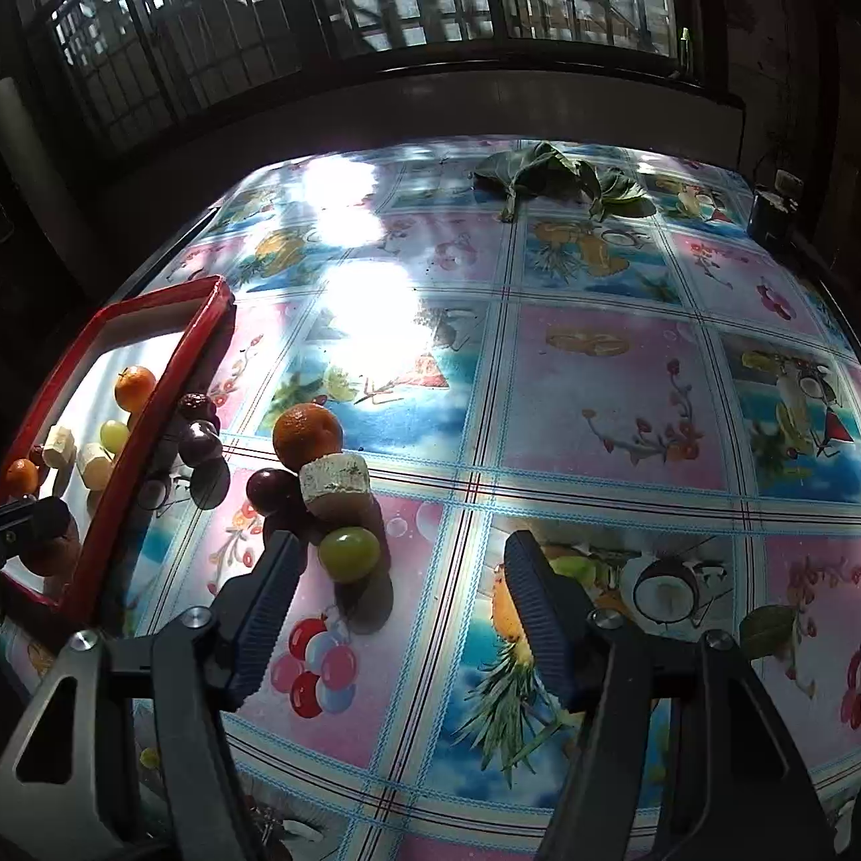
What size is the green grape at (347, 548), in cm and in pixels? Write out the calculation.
Actual size ≈ 2.2 cm
Opposite edges: (336, 530), (364, 575)
Apparent size = √((364 - 336)² + (575 - 530)²) = 53 px
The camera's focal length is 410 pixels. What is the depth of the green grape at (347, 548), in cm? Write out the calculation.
Distance = focal length · actual size / apparent size = 410 · 2.2 / 53 = 17.0 cm
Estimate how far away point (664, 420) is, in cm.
18.6
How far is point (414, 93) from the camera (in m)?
0.918
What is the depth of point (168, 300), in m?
0.335
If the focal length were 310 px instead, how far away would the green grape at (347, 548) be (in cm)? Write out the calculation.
Distance = focal length · actual size / apparent size = 310 · 2.2 / 53 = 12.9 cm
